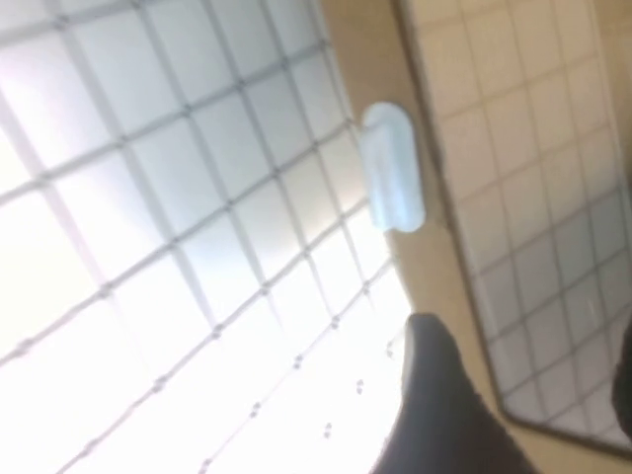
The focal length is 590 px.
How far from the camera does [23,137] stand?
226mm

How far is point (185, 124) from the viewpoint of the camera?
0.28 metres

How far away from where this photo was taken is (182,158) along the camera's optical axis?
0.28 m

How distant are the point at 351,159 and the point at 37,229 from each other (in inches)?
8.30

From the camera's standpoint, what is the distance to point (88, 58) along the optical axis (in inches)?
9.75

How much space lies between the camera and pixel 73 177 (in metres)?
0.24

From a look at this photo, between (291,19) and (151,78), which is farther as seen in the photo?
(291,19)

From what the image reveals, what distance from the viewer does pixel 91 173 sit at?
24.7 cm

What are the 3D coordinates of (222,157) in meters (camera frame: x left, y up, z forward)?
(0.043, 0.044, 0.302)

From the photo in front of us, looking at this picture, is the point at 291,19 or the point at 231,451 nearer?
the point at 231,451

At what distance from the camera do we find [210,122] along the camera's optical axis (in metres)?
0.30

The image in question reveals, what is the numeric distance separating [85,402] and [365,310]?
0.20 meters

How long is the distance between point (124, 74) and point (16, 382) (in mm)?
134

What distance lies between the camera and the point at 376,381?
396 millimetres

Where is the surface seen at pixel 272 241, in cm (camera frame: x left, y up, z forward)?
(2.0, 0.1, 32.7)

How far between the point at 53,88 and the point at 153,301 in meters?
0.10

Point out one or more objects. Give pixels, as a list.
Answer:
- window (533, 248)

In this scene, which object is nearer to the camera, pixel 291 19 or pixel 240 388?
pixel 240 388
